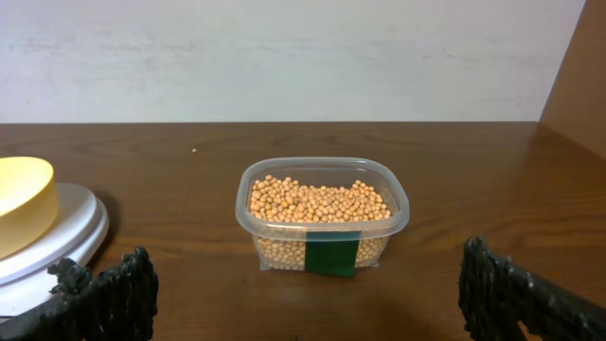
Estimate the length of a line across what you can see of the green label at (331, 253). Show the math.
Real span ≈ 4.5 cm
Endpoints: (306, 251), (356, 255)
Span in the image = sqrt((356 - 306)^2 + (255 - 251)^2) = 50 px
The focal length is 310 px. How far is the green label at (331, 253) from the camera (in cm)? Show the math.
Depth = focal length * real span / span in the image = 310 * 4.5 / 50 = 27.9 cm
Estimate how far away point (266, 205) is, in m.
0.301
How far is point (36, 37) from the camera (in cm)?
51.6
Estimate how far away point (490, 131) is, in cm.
60.5
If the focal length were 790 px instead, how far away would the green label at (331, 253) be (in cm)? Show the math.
Depth = focal length * real span / span in the image = 790 * 4.5 / 50 = 71.1 cm
